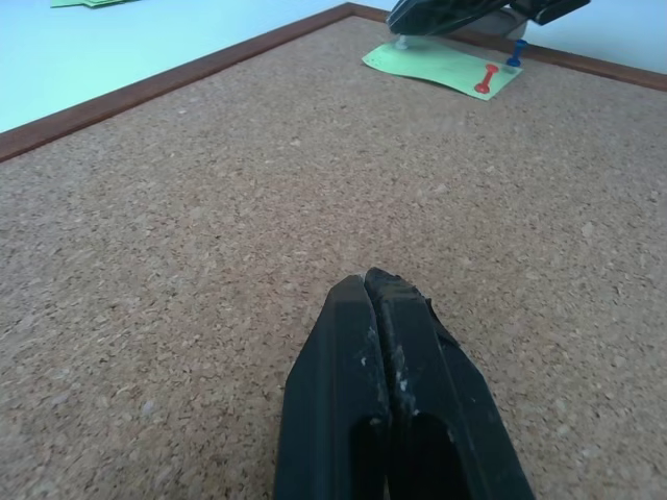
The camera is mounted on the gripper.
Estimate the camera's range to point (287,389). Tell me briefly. The z-distance from the camera to point (287,389) is 0.072 m.
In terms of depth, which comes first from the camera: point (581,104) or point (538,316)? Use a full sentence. Point (581,104) and point (538,316) differ in depth, and the closer of them is point (538,316).
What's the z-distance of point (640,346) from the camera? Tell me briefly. Measured from the camera, point (640,346) is 0.103 m away.
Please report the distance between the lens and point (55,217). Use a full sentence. The distance between the camera and point (55,217) comes out to 0.132 m.
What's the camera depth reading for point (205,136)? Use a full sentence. In this image, the depth of point (205,136) is roughly 0.168 m.
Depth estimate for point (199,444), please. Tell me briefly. Along the camera's viewing axis, point (199,444) is 0.084 m out.
